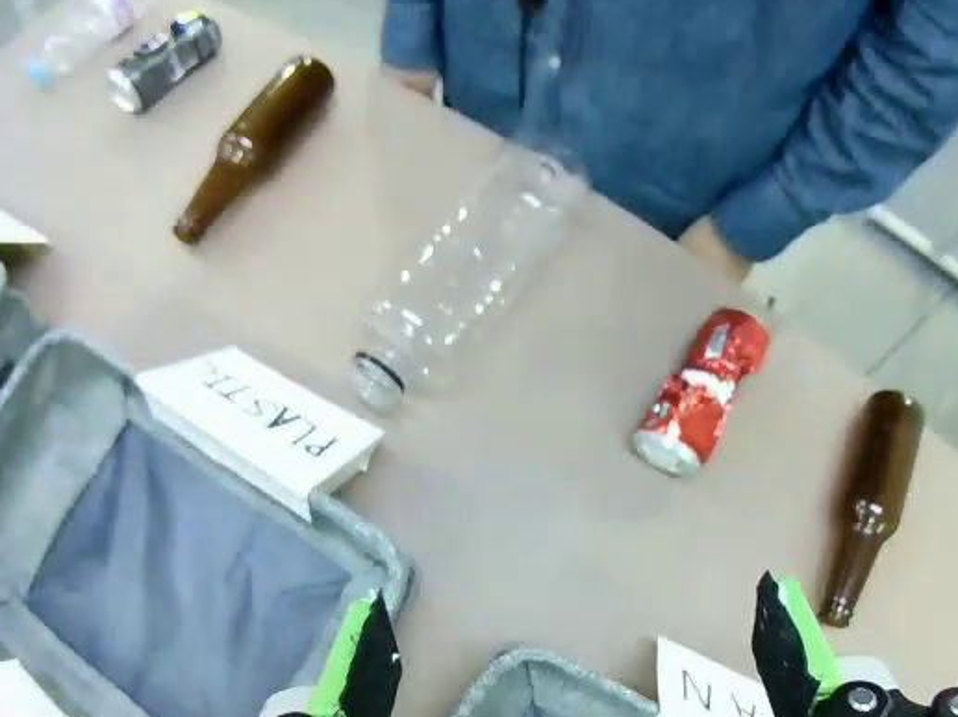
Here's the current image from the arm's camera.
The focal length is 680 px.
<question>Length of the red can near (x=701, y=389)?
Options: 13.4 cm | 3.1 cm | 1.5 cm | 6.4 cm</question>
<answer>13.4 cm</answer>
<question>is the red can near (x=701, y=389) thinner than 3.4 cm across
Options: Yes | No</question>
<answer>No</answer>
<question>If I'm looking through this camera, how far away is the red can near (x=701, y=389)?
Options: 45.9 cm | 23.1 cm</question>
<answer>45.9 cm</answer>
